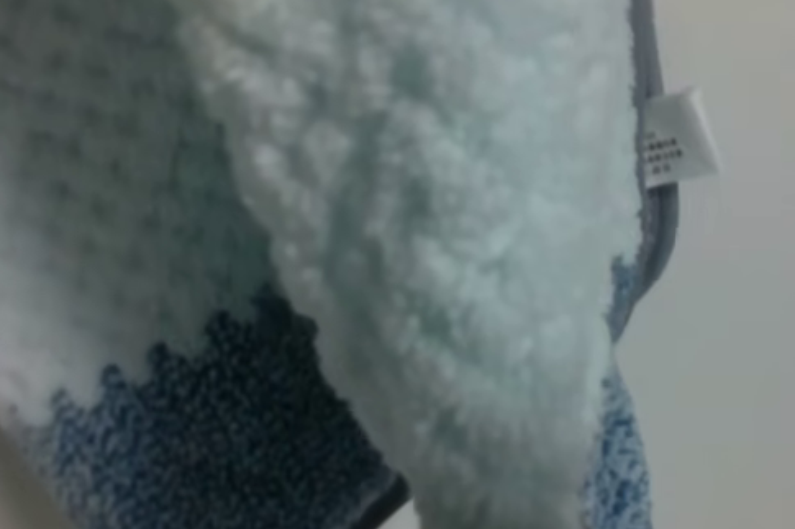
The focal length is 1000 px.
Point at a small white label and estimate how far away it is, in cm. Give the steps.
Pixel: (674, 136)
Endpoints: (661, 96), (684, 180)
Span in pixels = √((684 - 661)² + (180 - 96)²) = 87 px
Actual span ≈ 2.0 cm
Depth = focal length × actual span / span in pixels = 1000 × 2.0 / 87 = 23.0 cm
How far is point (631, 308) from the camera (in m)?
0.239
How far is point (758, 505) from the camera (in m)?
0.300
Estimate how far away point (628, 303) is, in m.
0.232
